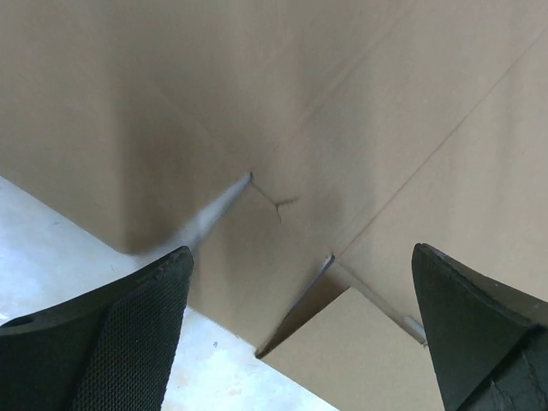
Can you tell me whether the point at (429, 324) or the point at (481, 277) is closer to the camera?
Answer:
the point at (481, 277)
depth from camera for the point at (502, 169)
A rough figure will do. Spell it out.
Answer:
two hundred four millimetres
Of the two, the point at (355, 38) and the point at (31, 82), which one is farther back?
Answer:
the point at (355, 38)
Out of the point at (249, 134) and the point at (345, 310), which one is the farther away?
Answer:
the point at (345, 310)
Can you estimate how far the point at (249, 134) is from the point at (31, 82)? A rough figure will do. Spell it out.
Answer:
seventy-seven millimetres
